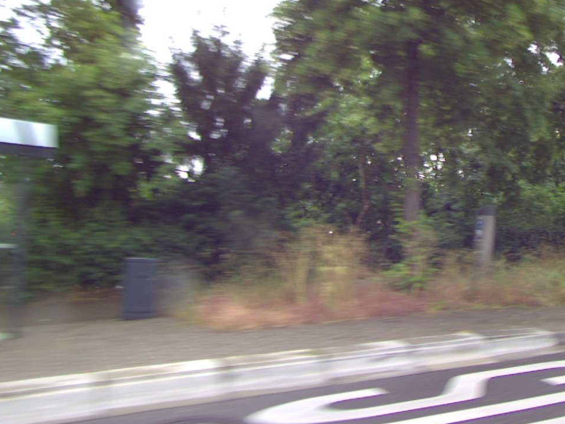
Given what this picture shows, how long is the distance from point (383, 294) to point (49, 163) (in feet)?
22.2

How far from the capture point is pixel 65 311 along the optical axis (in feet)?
34.1

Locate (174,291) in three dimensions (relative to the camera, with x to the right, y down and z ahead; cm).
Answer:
(-194, 140, 1081)

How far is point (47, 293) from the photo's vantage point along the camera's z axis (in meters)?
10.4

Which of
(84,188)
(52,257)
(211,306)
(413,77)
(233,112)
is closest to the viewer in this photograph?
(211,306)

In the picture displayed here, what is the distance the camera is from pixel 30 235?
10.2m

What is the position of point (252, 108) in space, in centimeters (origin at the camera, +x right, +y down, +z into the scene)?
(-62, -216, 1267)

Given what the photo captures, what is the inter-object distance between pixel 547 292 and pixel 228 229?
617cm

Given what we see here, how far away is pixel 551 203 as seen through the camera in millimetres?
18612

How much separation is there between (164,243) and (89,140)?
87.1 inches

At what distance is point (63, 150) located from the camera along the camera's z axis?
1143cm

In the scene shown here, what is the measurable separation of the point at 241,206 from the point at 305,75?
13.5ft

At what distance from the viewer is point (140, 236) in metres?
10.8

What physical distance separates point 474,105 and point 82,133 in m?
7.94

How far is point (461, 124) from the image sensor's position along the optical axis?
10.2 metres

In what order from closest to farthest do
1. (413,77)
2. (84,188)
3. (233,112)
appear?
(413,77)
(84,188)
(233,112)

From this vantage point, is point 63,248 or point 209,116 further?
point 209,116

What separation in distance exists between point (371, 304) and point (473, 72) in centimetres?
350

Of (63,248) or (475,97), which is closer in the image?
(63,248)

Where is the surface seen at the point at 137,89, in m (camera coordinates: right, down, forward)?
(-2.57, -2.11, 10.67)

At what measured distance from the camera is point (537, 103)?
1016 centimetres

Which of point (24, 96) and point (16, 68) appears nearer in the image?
point (24, 96)

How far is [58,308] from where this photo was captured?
9253 mm
